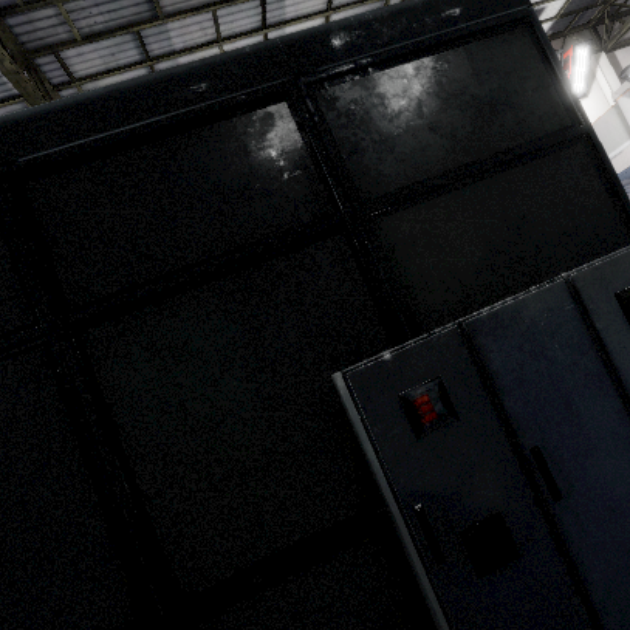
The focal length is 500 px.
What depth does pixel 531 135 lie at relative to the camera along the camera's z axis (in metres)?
3.59

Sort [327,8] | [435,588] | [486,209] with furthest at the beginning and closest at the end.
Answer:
1. [327,8]
2. [486,209]
3. [435,588]

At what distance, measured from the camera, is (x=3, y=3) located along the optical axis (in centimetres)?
779

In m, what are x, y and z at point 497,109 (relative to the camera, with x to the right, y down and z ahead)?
(1.39, -1.55, 3.61)

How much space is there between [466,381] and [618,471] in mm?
965

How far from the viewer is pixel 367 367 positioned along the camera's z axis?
257 cm

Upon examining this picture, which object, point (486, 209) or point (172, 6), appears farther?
point (172, 6)

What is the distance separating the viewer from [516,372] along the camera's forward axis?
2.61 metres

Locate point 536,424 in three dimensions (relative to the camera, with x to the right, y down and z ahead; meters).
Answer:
(1.20, 0.59, 2.57)

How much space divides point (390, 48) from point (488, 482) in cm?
303

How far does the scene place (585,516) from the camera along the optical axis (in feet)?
8.23

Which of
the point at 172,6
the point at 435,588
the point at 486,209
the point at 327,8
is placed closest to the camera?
the point at 435,588

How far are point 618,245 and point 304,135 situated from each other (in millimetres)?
2445

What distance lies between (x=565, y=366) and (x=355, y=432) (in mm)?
1292

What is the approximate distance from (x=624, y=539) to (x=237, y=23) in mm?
10539

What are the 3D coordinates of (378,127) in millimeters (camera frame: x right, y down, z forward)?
(475, -1348, 3526)

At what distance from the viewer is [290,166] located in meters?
3.44

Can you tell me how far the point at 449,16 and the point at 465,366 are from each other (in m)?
2.75

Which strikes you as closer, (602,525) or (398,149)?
(602,525)

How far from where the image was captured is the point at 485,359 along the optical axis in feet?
8.56

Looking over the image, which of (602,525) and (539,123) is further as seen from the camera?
(539,123)

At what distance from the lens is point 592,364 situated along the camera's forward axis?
2.64 m

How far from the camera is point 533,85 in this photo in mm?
3659
